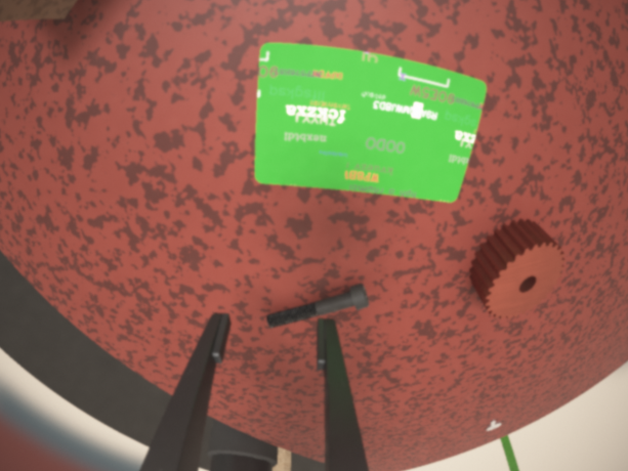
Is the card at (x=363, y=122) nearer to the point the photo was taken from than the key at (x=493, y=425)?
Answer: yes
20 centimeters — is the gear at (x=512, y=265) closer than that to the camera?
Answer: yes
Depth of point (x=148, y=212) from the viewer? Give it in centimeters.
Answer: 12.1
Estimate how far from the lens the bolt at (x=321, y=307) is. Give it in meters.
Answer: 0.142
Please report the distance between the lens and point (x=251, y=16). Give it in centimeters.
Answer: 8.1
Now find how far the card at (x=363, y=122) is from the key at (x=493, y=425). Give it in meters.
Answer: 0.434
